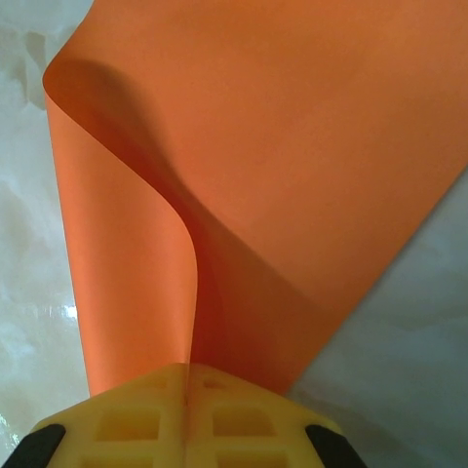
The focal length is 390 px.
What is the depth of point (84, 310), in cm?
10.9
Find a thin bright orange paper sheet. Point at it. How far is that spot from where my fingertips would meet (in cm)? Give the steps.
Where the fingertips would meet: pixel (188, 383), depth ≈ 9.3 cm
Thin bright orange paper sheet: pixel (253, 151), depth ≈ 8.2 cm
Forward = object depth − fingertip depth = 8.2 − 9.3 = -1.1 cm
Right of the fingertips ≈ 1.4 cm
Down from the fingertips ≈ -5.4 cm
Total distance = √(forward² + right² + down²) = √((-1.1)² + 1.4² + (-5.4)²) = 5.7 cm
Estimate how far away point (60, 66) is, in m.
0.109
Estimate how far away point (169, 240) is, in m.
0.095
